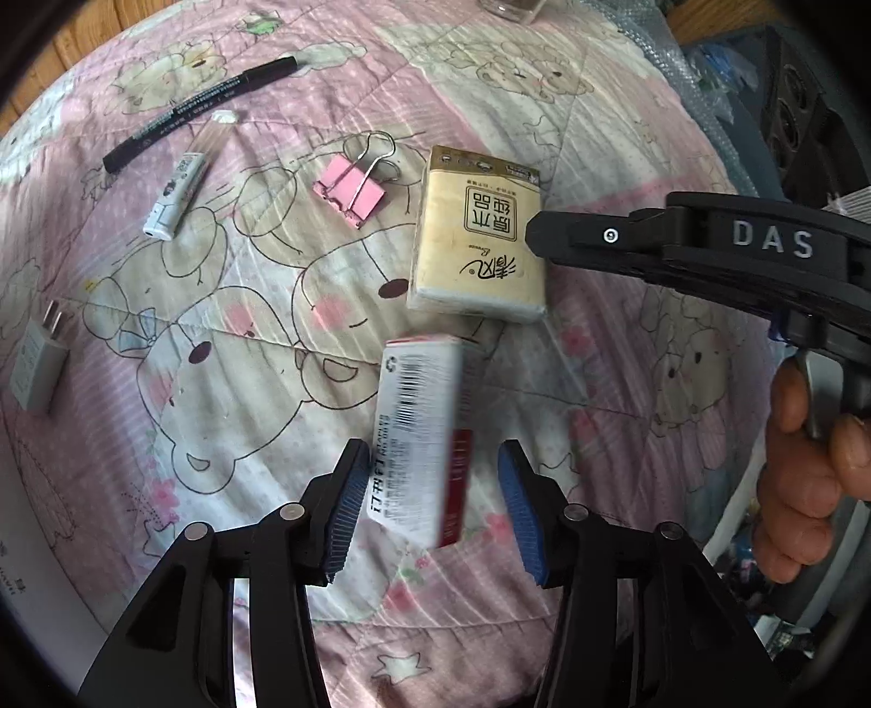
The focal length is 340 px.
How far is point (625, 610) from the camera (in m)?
0.148
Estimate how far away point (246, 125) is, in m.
0.129
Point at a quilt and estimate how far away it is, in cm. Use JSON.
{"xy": [228, 338], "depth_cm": 11.9}
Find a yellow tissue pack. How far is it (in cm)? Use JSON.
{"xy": [479, 239], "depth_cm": 12.2}
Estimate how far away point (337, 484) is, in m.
0.090
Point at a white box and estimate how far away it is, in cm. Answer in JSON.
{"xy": [422, 435], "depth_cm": 10.8}
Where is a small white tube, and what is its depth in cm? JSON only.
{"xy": [174, 198], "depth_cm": 11.0}
